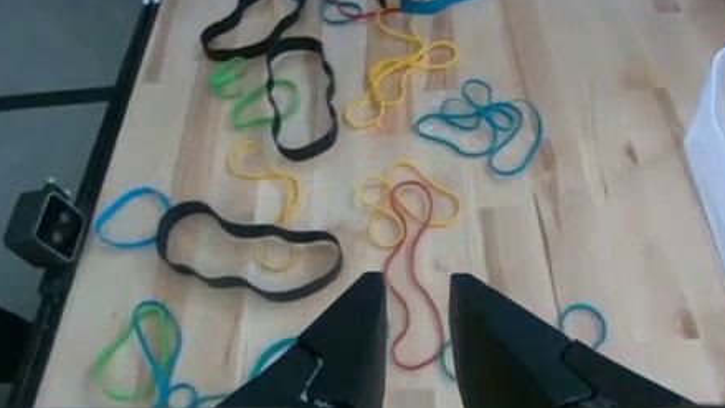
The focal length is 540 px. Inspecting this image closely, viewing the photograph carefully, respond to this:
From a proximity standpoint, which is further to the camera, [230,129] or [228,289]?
[230,129]

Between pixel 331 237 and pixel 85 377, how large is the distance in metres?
0.20

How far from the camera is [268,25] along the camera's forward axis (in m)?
0.56

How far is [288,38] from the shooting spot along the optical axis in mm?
532

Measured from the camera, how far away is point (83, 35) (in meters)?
1.98

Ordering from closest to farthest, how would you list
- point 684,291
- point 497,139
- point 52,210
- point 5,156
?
point 684,291, point 52,210, point 497,139, point 5,156

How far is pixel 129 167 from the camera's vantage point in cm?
47.9

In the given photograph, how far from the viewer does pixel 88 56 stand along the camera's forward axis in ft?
6.27

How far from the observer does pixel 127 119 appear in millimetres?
512

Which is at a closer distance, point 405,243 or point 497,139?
point 405,243

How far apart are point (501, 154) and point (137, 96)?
1.144 ft

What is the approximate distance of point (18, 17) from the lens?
2097mm

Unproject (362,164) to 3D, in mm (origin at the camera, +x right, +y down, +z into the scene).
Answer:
(0, -33, 450)

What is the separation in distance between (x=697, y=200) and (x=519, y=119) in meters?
0.15

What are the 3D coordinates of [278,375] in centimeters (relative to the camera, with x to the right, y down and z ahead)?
(-1.0, 2.1, 6.7)

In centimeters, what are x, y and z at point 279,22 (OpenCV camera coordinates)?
(-8.5, -18.8, 56.0)

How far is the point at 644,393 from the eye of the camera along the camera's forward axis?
60 mm

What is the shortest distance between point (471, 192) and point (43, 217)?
1.050 feet

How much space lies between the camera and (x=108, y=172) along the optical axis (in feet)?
1.57

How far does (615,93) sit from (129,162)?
430 mm

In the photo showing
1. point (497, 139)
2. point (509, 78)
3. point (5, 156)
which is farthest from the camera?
point (5, 156)

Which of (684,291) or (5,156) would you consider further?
(5,156)

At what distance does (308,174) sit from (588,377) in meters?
0.40
